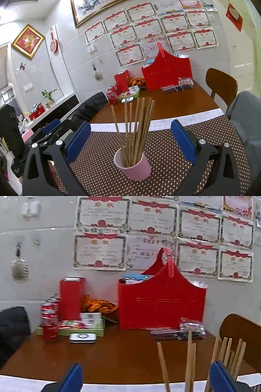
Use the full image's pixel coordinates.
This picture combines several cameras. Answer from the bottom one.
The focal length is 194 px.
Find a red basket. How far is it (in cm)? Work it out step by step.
Position in the image: (160, 304)
Opposite edges: (117, 293), (204, 286)
Apparent size = √((204 − 117)² + (293 − 286)²) = 87 px
Actual size ≈ 40.4 cm
Depth = focal length × actual size ÷ apparent size = 194 × 40.4 ÷ 87 = 90.1 cm
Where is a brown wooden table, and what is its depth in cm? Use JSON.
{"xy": [118, 354], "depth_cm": 64.4}
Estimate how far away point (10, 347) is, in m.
0.603
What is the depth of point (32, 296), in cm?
93.5
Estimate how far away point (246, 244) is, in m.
1.069
